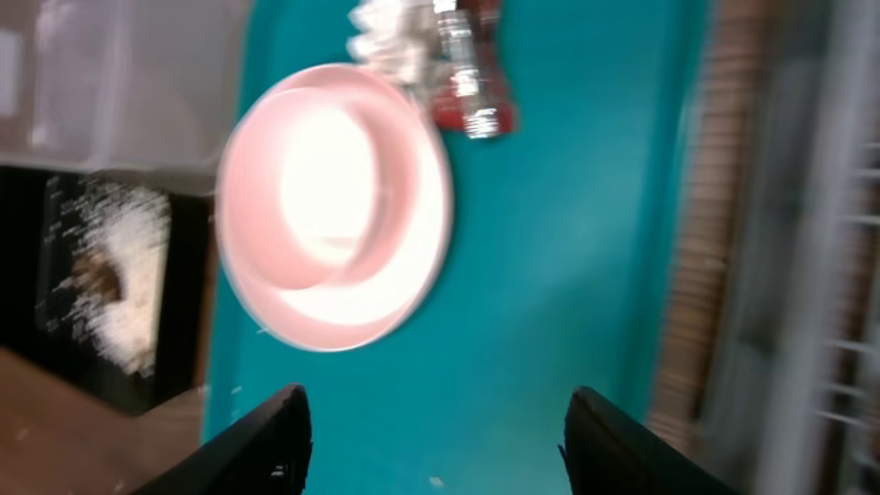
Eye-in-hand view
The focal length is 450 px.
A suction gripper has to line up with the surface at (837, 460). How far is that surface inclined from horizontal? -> 27°
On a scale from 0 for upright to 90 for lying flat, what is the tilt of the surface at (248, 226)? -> 25°
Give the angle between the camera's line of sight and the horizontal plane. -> 65°
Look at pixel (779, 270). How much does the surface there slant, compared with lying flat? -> 64°
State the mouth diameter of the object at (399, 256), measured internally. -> 11 cm
